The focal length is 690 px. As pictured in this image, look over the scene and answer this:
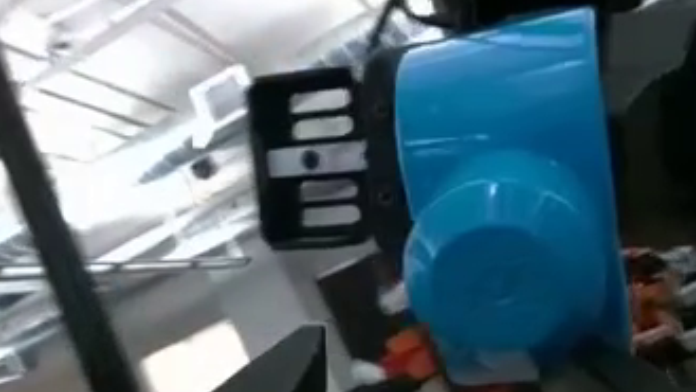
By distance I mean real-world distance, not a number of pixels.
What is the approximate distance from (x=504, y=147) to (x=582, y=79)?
0.01 metres

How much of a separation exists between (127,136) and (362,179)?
455.0 centimetres

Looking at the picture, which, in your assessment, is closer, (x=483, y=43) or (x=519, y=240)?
(x=519, y=240)

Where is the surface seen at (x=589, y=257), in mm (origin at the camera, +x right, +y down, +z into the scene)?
(32, 8, 90)

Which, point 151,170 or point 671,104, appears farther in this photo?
point 151,170

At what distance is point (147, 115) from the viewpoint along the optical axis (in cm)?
444.5

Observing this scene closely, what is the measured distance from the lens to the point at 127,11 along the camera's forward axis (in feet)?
11.48

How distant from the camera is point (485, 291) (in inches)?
3.61

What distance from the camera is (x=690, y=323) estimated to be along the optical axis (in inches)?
80.74

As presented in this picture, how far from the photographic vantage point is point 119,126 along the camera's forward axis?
14.423 ft

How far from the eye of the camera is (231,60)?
168.47 inches

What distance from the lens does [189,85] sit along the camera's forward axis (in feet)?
14.26

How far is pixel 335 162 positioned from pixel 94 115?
4274mm

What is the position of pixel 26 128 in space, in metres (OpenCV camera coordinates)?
(-0.326, -0.068, 0.704)

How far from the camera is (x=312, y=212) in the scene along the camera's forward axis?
228 mm

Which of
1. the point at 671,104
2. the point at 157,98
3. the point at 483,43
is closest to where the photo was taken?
the point at 483,43

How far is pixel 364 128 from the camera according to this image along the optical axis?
0.22m

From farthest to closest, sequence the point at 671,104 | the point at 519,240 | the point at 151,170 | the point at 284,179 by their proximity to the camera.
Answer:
the point at 151,170 → the point at 284,179 → the point at 671,104 → the point at 519,240

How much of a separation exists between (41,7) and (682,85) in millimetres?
3577

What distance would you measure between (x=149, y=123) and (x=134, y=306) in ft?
4.70

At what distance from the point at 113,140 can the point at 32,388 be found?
74.53 inches

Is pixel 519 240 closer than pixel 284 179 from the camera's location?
Yes

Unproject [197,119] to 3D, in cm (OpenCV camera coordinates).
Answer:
(-97.0, -48.8, 449.7)
